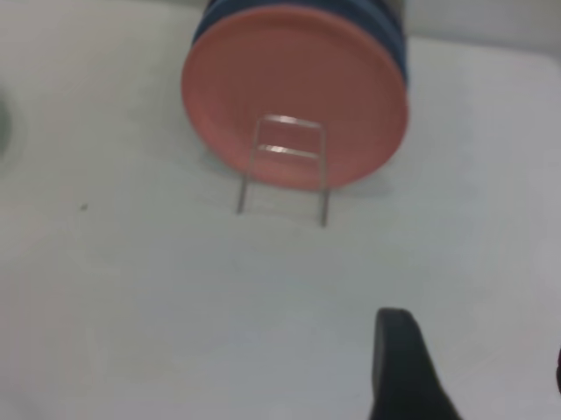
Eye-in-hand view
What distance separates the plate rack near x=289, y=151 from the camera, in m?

Approx. 0.546 m

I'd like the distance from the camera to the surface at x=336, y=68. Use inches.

Approx. 18.0 in

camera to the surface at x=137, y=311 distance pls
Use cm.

Approx. 47.1 cm

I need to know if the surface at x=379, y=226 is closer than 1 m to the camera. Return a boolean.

True

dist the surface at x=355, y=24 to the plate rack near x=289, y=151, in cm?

Approx. 15.2 cm

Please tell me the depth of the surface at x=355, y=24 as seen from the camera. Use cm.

Approx. 43.3 cm

